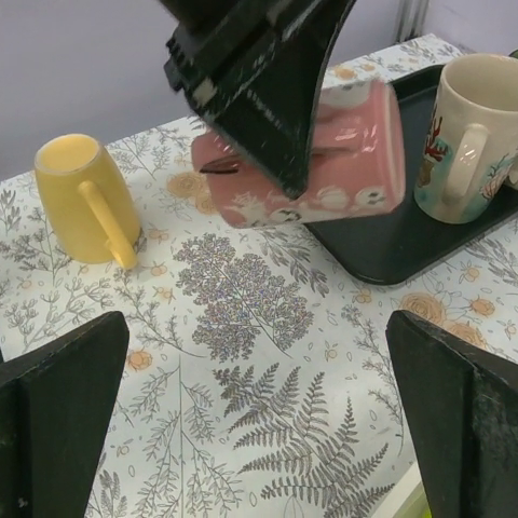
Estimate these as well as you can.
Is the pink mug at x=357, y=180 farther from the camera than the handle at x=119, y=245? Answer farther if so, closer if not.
closer
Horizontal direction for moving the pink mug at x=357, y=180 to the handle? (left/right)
left
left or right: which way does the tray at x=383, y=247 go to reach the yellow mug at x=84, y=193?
left
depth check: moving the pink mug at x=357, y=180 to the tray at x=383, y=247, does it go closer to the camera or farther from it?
farther
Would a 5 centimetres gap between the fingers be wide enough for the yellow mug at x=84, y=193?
no
